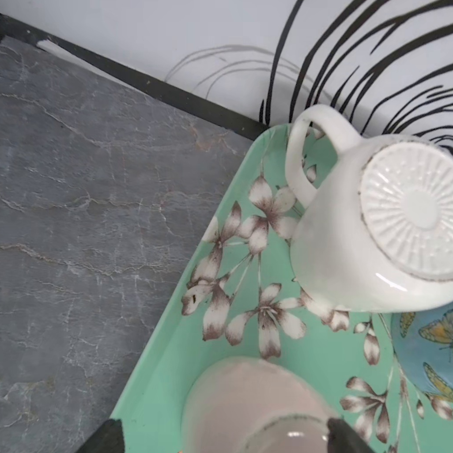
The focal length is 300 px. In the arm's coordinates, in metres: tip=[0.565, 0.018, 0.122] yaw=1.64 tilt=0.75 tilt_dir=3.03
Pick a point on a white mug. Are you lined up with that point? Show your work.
White mug: at (377, 233)
Spot straight below the gripper: (200, 389)
Error right in the image ≈ 0.078 m
Error up in the image ≈ 0.073 m
Image right, in the arm's axes = (cos(yaw), sin(yaw)) = (cos(1.64), sin(1.64)) = (-0.069, 0.998)
Image up, in the arm's axes = (-sin(yaw), cos(yaw)) = (-0.998, -0.069)
Move = error right × image right + error up × image up = 0.078 × (-0.069, 0.998) + 0.073 × (-0.998, -0.069) = (-0.078, 0.073) m
New position = tip + move = (0.565, 0.018) + (-0.078, 0.073) = (0.487, 0.091) m
Length of the move = √((-0.078)² + 0.073²) = 0.107 m
Lined up (within 0.02 m)? 0.107 ≥ 0.02, so no
